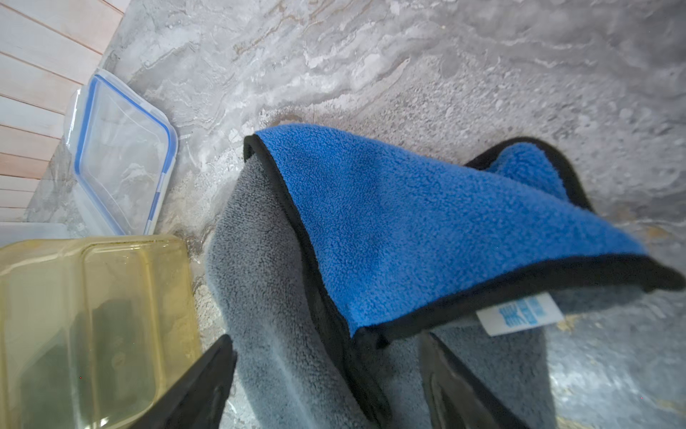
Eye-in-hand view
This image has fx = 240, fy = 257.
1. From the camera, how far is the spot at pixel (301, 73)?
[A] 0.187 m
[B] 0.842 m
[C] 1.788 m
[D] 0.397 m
[A] 0.187 m
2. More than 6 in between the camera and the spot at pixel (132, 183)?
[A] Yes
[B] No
[A] Yes
